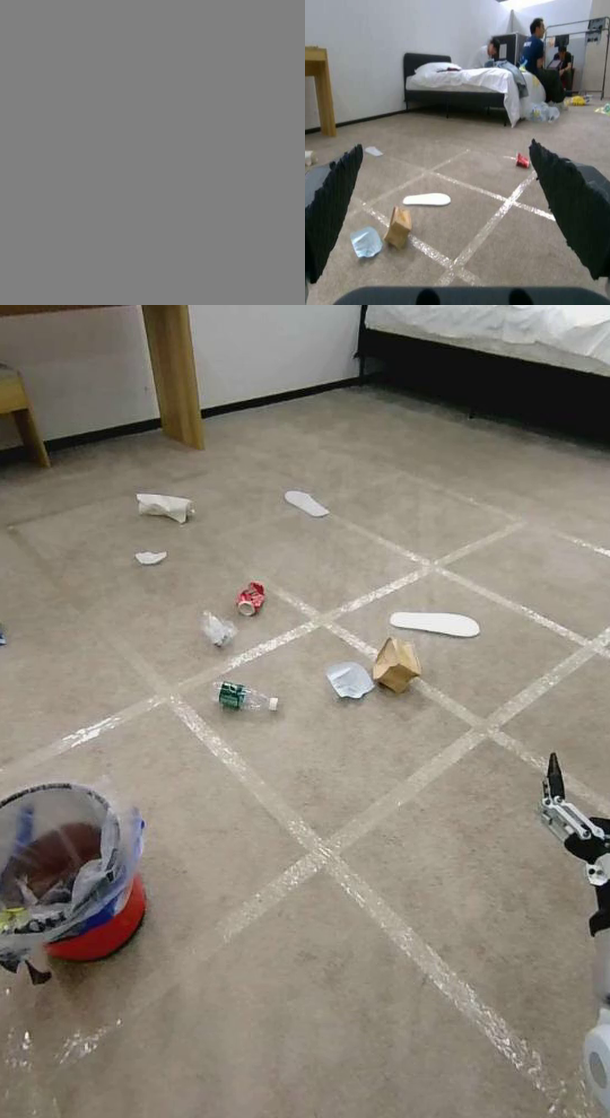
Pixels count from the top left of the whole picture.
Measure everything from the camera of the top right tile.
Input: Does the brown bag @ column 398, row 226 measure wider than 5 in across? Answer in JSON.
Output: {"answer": false}
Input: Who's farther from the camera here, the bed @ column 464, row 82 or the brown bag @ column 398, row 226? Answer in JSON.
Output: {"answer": "bed"}
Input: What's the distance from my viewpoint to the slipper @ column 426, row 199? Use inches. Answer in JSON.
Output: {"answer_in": 46.2}
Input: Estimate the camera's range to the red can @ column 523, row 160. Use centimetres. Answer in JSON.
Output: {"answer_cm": 152.0}
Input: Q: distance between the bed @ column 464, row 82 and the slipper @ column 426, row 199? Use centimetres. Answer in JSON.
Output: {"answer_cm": 208.2}
